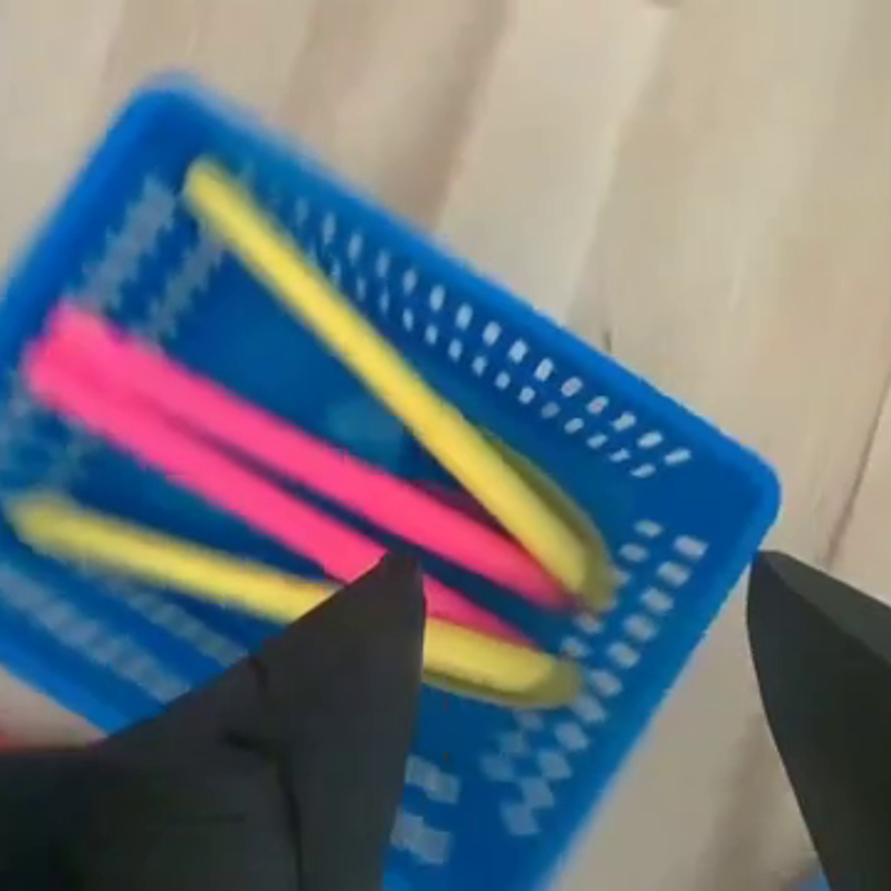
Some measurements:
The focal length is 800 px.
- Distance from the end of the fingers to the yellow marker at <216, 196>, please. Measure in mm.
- 120mm.
